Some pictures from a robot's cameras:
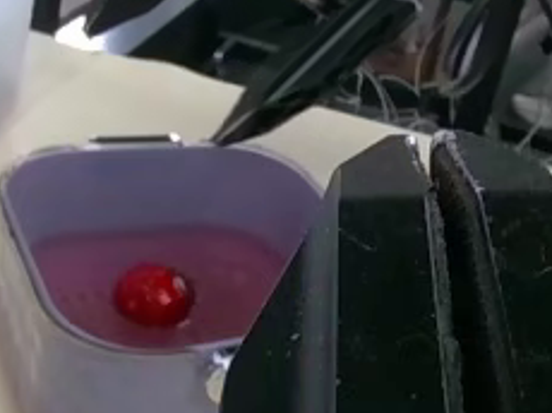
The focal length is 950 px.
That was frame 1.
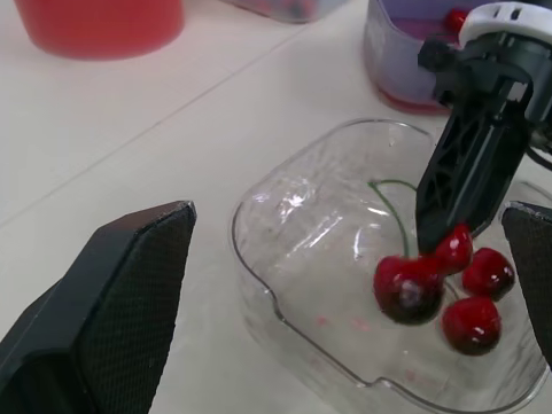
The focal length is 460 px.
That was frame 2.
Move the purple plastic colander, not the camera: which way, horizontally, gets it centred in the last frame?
left
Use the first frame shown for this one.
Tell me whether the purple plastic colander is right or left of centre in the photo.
left
